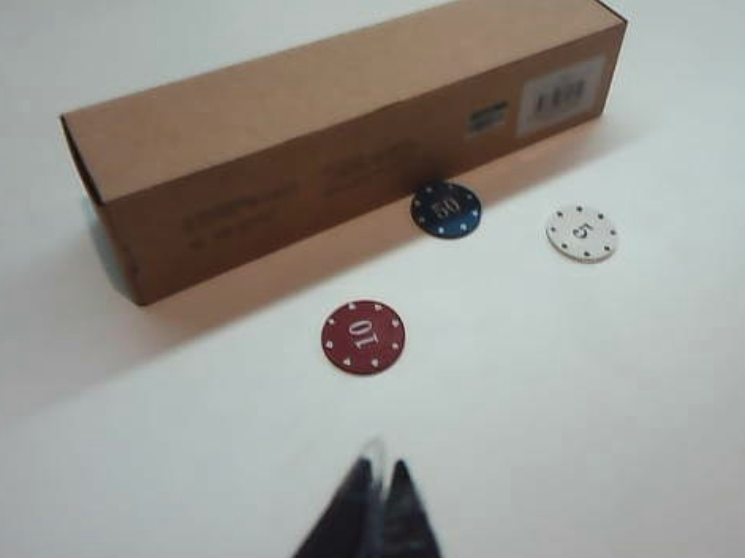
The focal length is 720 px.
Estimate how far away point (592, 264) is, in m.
0.374
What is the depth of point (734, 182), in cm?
42.4
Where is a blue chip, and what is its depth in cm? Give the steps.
Pixel: (443, 207)
Edge pixels: (412, 210), (480, 210)
Apparent size = 480 - 412 = 68 px
Real size ≈ 3.7 cm
Depth = focal length × real size / apparent size = 720 × 3.7 / 68 = 39.2 cm
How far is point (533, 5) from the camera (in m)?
0.413
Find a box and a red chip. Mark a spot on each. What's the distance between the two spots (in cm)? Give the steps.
Box: at (207, 169), depth ≈ 30.7 cm
Red chip: at (363, 334), depth ≈ 33.2 cm
Gap across the image ≈ 9.8 cm
Depth gap = 33.2 - 30.7 = 2.5 cm
Straight-line distance = √(gap across the image² + depth gap²) = √(9.8² + 2.5²) = 10.1 cm
